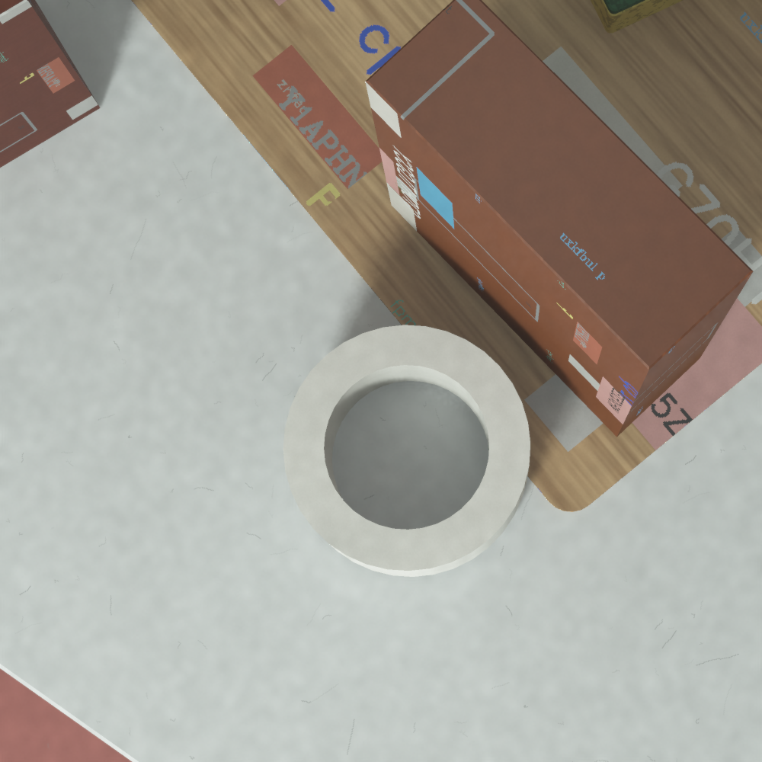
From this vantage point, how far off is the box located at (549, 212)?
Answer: 77.9 centimeters
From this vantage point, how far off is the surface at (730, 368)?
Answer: 97.2 centimeters
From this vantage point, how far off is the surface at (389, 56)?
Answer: 100.6 centimeters
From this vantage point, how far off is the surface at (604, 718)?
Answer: 95.2 centimeters
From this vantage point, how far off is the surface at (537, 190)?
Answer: 78.0 centimeters
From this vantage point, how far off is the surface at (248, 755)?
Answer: 95.9 centimeters
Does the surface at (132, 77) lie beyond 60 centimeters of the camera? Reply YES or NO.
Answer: YES
